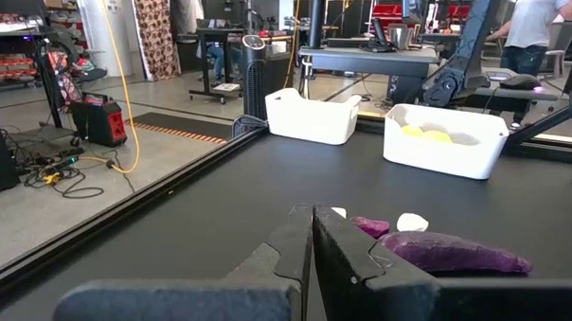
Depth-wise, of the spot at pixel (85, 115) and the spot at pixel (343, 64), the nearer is the spot at pixel (343, 64).
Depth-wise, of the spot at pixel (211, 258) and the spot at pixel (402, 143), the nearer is the spot at pixel (211, 258).
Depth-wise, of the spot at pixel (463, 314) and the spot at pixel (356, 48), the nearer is the spot at pixel (463, 314).
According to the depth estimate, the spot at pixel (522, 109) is 97 cm from the camera.
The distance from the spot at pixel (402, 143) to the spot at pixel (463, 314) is 56 cm.
